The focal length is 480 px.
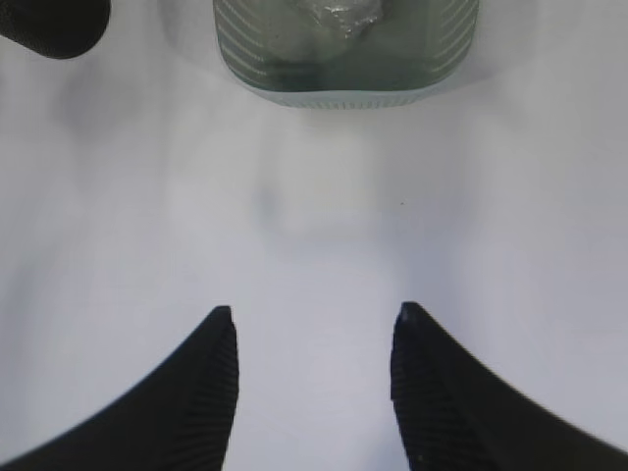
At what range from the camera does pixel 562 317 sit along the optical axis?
34.8 cm

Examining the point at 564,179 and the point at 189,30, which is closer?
the point at 564,179

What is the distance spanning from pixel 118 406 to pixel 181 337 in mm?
317

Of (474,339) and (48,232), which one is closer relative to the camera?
(474,339)

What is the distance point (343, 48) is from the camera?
1.188ft

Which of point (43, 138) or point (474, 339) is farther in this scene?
point (43, 138)

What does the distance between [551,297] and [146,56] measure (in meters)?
0.355

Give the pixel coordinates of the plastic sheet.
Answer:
(343, 13)

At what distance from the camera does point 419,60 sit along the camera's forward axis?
35.5cm

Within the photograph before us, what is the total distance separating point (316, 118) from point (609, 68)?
21.1 cm

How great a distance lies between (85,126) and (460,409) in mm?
387

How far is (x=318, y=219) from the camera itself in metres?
0.367

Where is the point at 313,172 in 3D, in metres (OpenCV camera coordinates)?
(-0.002, -0.034, 0.367)

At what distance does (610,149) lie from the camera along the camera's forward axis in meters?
0.344

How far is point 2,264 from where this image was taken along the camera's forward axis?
1.289ft

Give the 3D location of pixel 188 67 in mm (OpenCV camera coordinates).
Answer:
(-99, -116, 377)

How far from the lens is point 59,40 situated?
0.358 m

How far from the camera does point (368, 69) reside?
361mm

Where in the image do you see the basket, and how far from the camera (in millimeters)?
[343,50], 362 millimeters
